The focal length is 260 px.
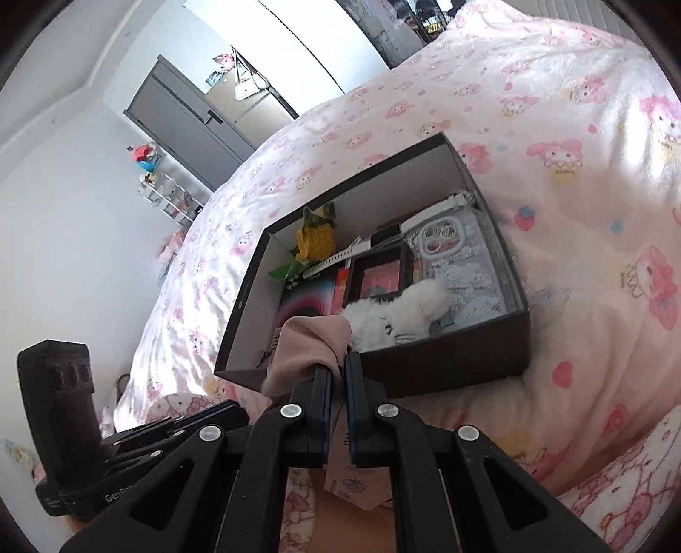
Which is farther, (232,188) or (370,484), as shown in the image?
(232,188)

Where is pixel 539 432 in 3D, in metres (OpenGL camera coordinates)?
(0.147, -0.102, -0.127)

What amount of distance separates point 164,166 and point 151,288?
54.73 inches

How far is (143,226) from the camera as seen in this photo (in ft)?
6.483

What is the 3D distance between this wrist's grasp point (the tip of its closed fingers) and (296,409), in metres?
0.054

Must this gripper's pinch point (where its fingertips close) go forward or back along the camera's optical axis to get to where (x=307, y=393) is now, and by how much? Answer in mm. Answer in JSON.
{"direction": "back", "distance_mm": 41}

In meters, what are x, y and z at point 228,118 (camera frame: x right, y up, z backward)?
(-0.893, 1.426, -1.678)

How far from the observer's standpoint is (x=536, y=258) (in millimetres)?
202

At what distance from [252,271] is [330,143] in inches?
20.20

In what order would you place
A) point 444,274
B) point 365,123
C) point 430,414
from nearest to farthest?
point 430,414 < point 444,274 < point 365,123

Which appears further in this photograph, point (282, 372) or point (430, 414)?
point (430, 414)

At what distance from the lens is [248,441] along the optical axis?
2.41 inches

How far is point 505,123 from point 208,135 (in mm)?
2812

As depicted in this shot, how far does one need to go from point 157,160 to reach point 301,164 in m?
2.576

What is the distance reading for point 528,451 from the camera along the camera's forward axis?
12.7 cm

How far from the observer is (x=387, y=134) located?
1.725 feet

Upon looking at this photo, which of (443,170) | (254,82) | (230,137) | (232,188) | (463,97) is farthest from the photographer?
(230,137)

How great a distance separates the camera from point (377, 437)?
6.9 cm

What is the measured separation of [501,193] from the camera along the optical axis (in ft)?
0.856

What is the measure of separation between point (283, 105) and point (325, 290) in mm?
1993

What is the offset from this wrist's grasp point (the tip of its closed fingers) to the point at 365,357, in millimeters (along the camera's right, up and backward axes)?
(16, -4, -29)

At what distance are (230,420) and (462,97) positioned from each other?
70.0 cm

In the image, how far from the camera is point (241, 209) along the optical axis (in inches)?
32.14

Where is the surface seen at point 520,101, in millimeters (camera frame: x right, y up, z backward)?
(334, 347, -292)

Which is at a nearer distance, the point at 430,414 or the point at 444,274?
the point at 430,414

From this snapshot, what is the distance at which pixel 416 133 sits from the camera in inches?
18.17

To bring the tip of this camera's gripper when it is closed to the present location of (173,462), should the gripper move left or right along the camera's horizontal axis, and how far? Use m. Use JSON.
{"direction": "left", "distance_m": 0.045}
